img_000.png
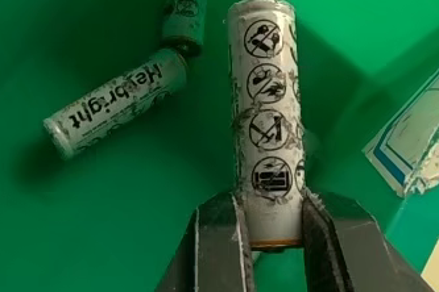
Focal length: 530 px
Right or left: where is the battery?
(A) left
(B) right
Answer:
(A)
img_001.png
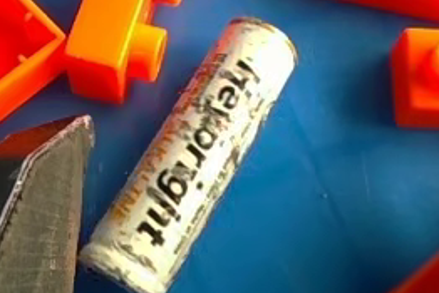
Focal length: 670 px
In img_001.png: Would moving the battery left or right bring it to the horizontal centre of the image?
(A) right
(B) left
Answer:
(A)
